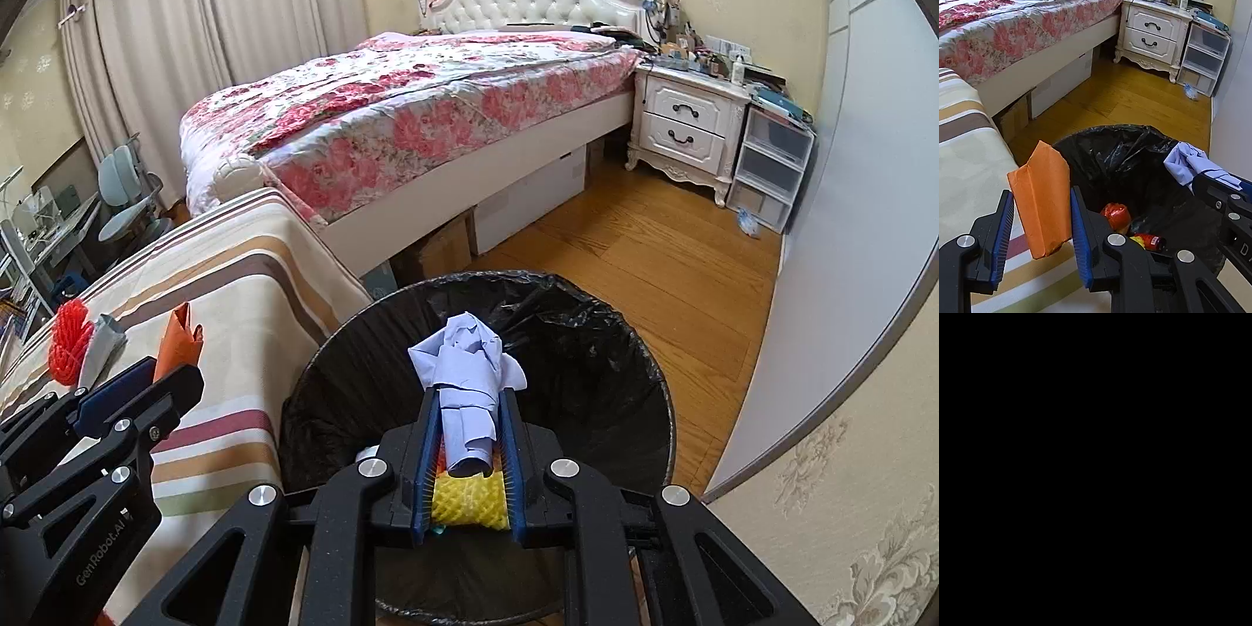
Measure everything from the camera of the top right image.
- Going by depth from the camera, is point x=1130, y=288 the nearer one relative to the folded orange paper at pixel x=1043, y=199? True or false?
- True.
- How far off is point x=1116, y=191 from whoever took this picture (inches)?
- 14.3 in.
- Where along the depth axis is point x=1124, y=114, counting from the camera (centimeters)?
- 132.6 cm.
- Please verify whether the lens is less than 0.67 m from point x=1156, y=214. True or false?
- True.
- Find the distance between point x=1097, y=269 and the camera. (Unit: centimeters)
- 7.2 cm.
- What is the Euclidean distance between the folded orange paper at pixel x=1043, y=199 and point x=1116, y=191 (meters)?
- 0.266 m.
